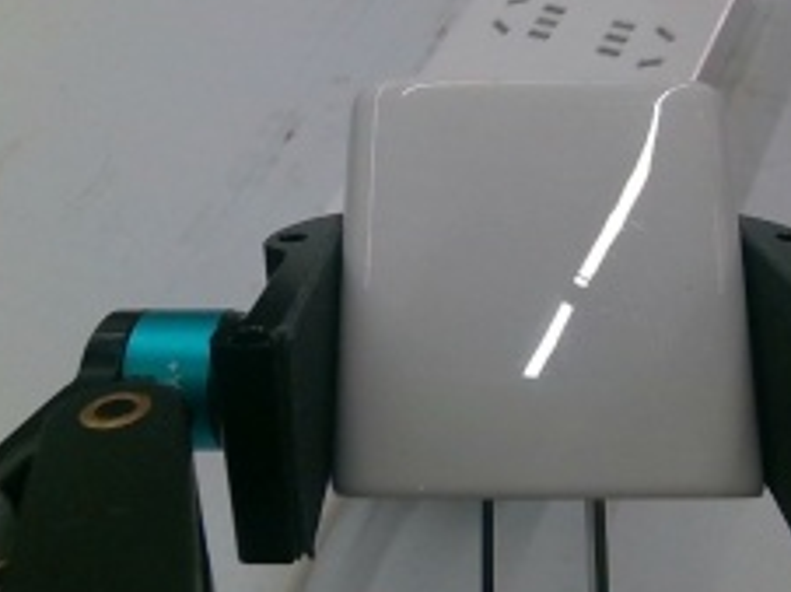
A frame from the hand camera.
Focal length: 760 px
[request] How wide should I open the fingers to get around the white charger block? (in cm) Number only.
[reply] 4.7
